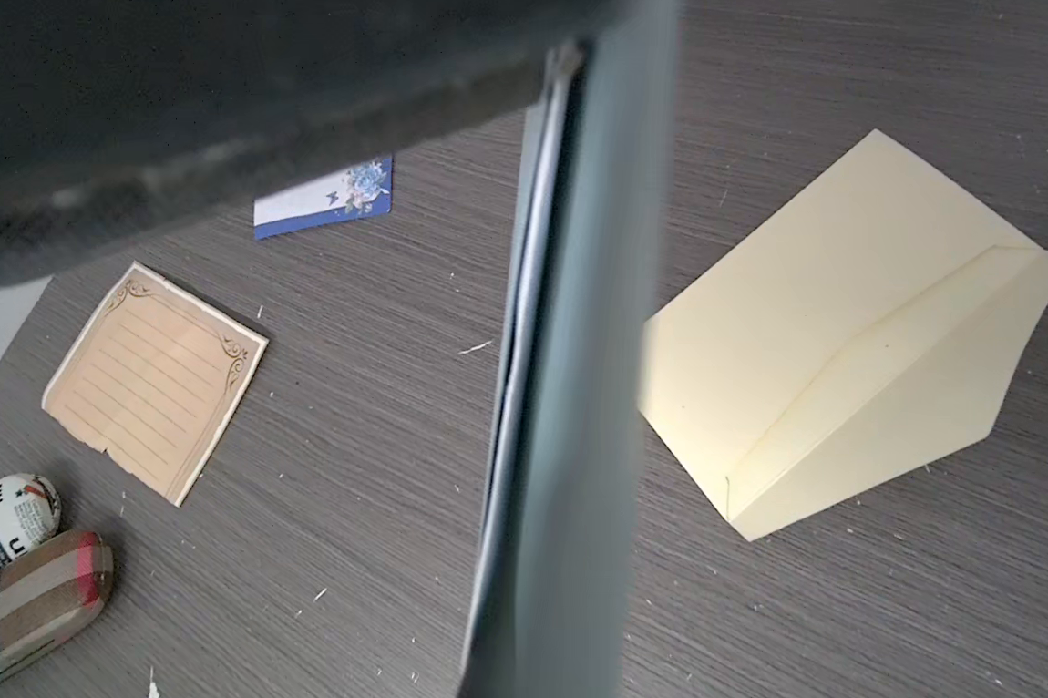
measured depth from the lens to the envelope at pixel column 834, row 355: 0.337 metres
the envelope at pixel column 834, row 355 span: 0.217 metres
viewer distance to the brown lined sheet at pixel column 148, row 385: 0.478 metres
